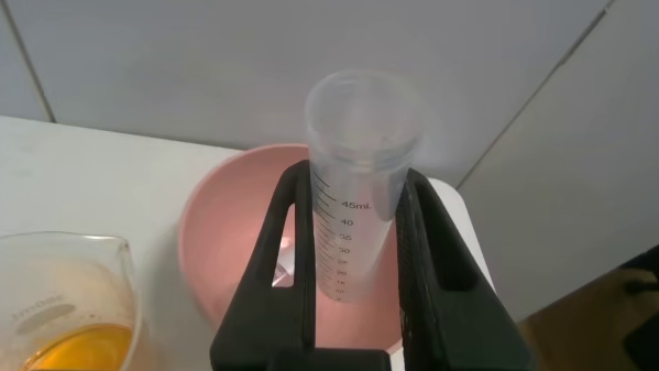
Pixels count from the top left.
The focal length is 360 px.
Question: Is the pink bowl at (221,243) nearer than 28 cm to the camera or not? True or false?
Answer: True.

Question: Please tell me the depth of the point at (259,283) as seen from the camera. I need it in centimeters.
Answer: The camera is 8.1 cm from the point at (259,283).

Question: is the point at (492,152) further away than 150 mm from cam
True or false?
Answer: True.

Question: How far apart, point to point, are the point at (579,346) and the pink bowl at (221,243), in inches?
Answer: The distance is about 36.5 in.

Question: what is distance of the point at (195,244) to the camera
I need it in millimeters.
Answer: About 192 mm from the camera.

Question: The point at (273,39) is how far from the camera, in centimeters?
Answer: Maybe 25.9 cm.

